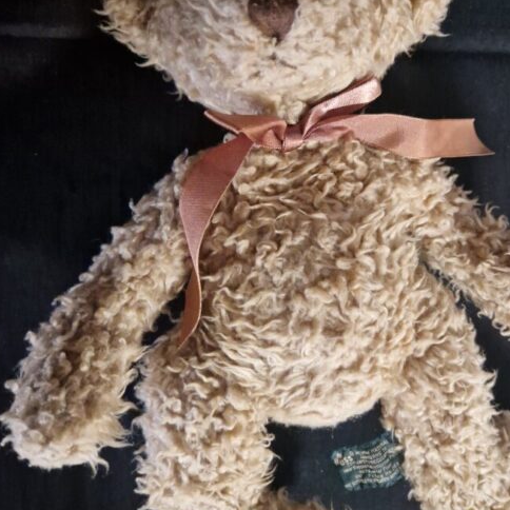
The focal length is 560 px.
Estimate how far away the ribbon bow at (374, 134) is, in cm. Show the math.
Edges: (177, 336), (488, 147)
True size ≈ 22.4 cm
Size in pixels = √((488 − 177)² + (336 − 147)²) = 364 px
Distance = focal length × true size / size in pixels = 560 × 22.4 / 364 = 34.5 cm
